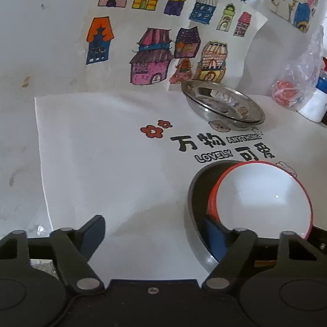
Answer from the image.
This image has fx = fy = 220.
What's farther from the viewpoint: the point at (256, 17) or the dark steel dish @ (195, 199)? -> the point at (256, 17)
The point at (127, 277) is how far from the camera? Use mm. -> 152mm
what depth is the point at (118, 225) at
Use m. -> 0.185m
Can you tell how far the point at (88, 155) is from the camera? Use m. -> 0.242m
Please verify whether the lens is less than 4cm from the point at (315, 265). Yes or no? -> no
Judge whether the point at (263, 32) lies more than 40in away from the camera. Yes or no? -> no
